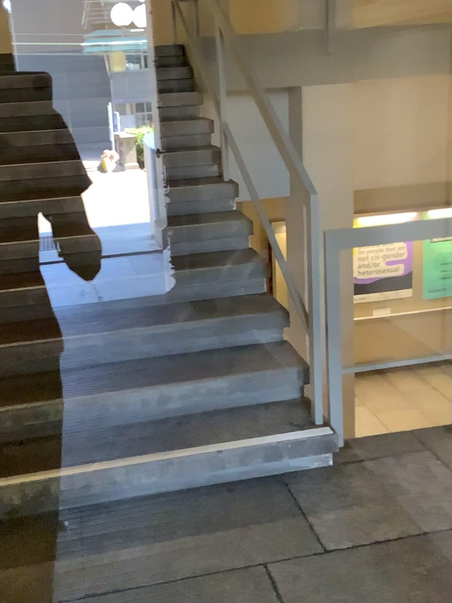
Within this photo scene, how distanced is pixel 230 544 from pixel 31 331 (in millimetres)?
1333

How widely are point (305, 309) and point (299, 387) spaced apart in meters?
0.36

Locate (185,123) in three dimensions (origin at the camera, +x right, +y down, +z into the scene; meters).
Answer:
(-0.26, -1.13, 4.32)

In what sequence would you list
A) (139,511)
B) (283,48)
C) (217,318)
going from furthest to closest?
(283,48), (217,318), (139,511)

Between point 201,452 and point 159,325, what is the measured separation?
2.33ft

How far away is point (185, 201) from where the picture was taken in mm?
3856

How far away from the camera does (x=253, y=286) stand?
3463mm

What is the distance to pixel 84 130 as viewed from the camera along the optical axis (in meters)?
4.33

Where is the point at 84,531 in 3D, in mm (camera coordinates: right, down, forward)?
(-509, 820, 2525)

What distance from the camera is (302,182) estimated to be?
2.70 m

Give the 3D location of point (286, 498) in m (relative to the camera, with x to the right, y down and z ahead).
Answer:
(0.23, 0.74, 2.70)

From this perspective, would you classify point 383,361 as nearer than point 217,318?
Yes

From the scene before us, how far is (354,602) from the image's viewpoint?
7.16ft

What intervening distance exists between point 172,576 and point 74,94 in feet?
11.0

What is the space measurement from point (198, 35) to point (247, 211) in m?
1.49

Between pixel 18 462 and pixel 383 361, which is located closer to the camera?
pixel 18 462

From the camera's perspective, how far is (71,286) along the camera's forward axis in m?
3.33

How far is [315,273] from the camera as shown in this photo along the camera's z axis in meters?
2.87

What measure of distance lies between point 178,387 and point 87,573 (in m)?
0.91

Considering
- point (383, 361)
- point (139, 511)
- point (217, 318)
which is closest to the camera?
point (139, 511)

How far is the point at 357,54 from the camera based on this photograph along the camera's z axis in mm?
4856

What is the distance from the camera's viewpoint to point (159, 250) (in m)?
3.61
